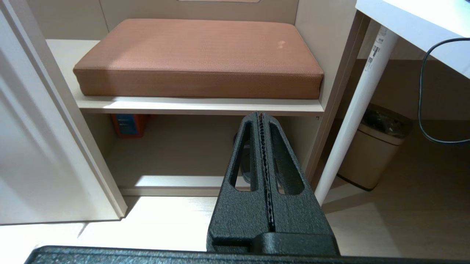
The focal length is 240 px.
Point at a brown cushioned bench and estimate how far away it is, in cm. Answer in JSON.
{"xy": [198, 55], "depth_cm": 67.6}
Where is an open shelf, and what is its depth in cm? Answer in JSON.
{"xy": [183, 161], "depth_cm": 95.2}
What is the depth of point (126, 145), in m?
1.003
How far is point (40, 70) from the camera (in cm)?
46.8
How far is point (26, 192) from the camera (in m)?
0.698
